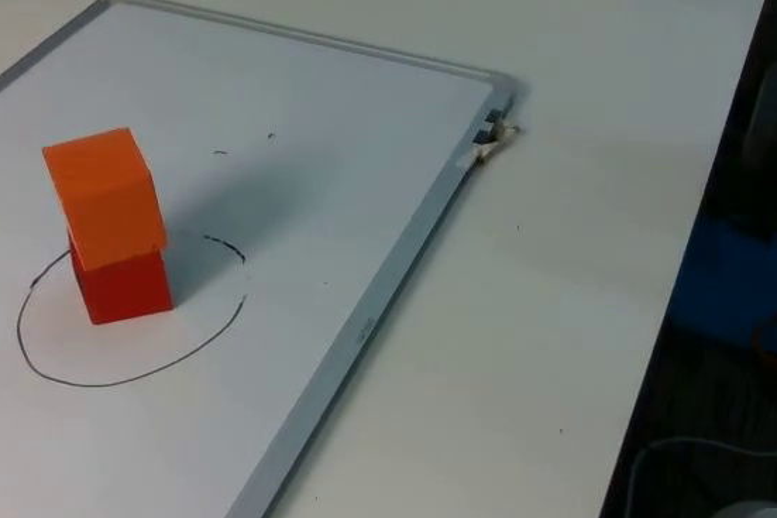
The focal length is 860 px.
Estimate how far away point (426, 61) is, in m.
0.714
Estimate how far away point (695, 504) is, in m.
1.262
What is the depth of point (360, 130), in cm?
65.2
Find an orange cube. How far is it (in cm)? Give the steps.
Pixel: (100, 172)
Edges: (89, 137), (125, 259)
Span in pixels = √((125 - 89)² + (259 - 137)²) = 127 px
Real span ≈ 6.9 cm
Distance from the camera = focal length × real span / span in pixels = 860 × 6.9 / 127 = 46.7 cm
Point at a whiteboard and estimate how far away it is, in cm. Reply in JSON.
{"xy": [308, 157], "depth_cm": 63.2}
